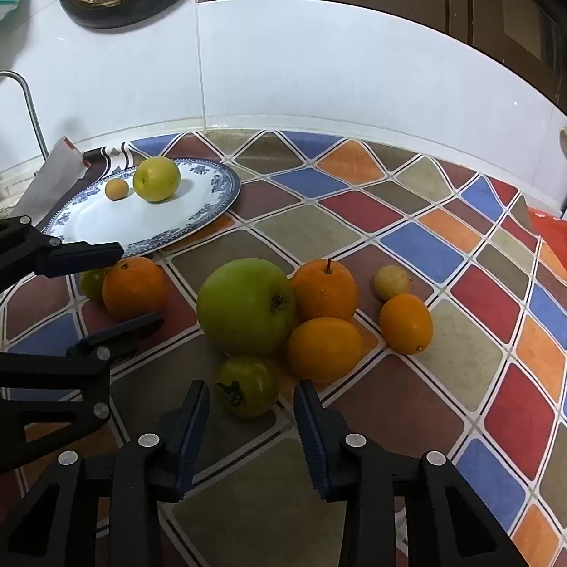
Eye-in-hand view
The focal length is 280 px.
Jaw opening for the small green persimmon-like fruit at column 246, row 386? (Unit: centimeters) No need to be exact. ~3 centimeters
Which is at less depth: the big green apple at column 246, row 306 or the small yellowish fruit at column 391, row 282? the big green apple
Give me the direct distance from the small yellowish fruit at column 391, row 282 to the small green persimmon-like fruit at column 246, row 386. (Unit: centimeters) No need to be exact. ~11 centimeters
